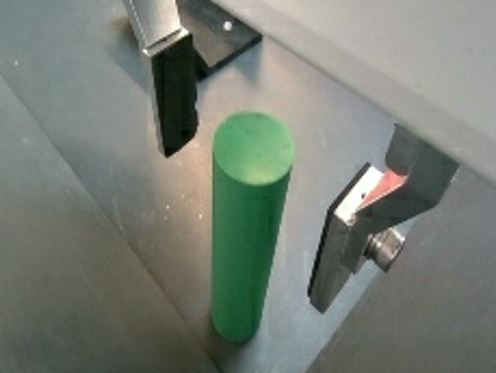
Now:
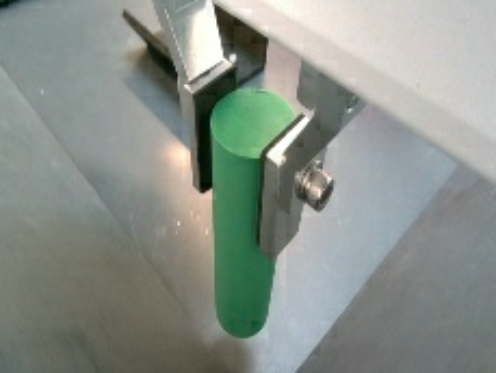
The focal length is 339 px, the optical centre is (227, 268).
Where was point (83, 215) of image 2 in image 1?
[57, 198]
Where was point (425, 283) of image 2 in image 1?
[451, 271]
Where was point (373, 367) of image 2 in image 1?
[396, 372]
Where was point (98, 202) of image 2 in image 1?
[76, 184]
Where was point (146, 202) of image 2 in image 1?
[131, 184]
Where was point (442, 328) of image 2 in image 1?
[479, 326]
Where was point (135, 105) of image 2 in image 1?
[120, 77]
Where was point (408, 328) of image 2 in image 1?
[435, 325]
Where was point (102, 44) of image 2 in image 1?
[84, 12]
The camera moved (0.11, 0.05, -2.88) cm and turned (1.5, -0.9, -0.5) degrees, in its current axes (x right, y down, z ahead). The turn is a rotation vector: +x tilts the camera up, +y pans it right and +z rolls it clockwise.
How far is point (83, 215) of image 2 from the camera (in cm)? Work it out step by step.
Match in image 1: (57, 198)
Lens distortion: small, but non-square pixels can throw off triangulation
Estimated depth ~ 23.5 cm
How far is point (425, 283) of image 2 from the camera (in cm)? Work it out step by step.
Match in image 1: (451, 271)
Lens distortion: small
With the camera's turn undone = (451, 271) rotated by (-1.5, 0.9, 0.5) degrees = (459, 282)
Shift in x = 459 - 425 = 34 px
Pixels from centre = 459 - 227 = 232 px
Depth = (focal length * move right - pixels from centre * move ahead) / shift = (339 * 0.11 - 232 * (-2.88)) / 34 = (37.29 - (-668.16)) / 34 = 705.45 / 34 = 20.7 cm
